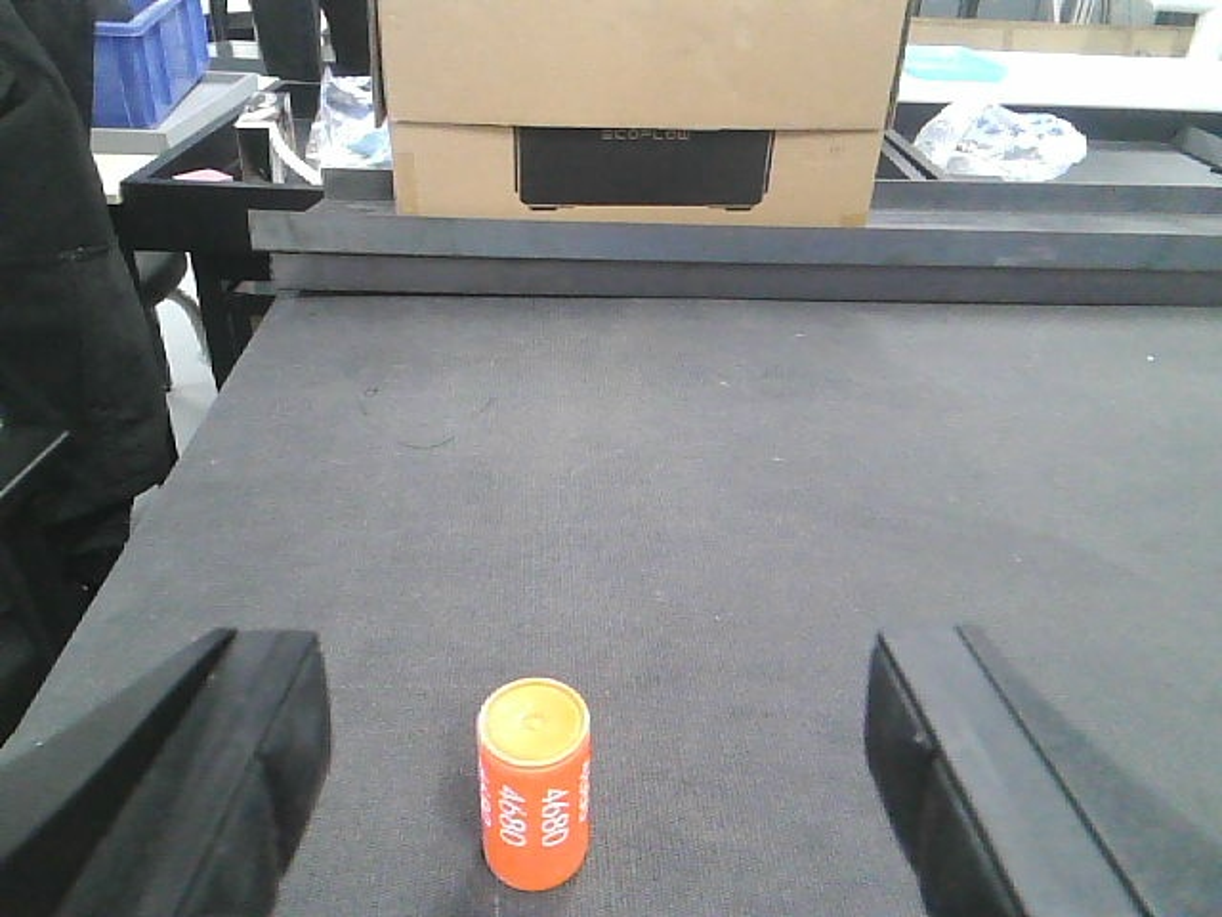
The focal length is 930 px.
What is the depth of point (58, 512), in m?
0.946
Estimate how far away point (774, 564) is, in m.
0.580
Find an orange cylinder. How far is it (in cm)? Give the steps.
Position in the image: (531, 726)
Opposite edges: (480, 784), (589, 784)
Apparent size = 589 - 480 = 109 px
Actual size ≈ 4.3 cm
Distance = focal length · actual size / apparent size = 930 · 4.3 / 109 = 36.7 cm
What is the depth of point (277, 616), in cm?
53.0
